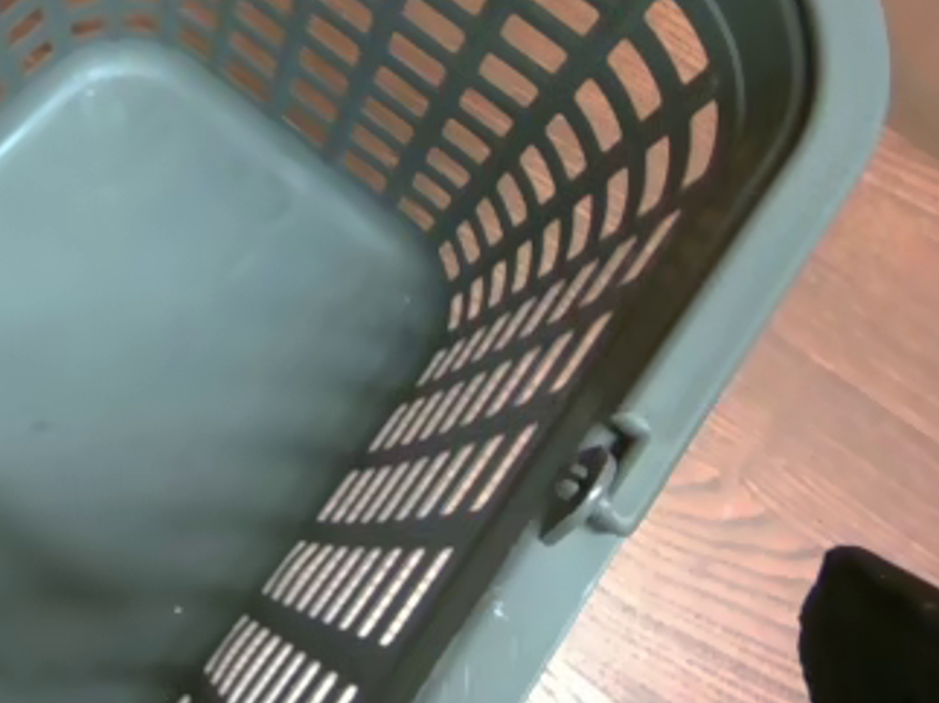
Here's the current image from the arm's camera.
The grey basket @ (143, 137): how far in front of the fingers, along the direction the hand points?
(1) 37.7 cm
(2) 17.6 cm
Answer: 1
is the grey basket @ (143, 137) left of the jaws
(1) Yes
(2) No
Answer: 1
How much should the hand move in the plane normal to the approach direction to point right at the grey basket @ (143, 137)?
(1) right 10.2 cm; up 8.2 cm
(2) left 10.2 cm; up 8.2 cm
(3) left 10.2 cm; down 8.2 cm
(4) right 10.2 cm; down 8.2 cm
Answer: 3
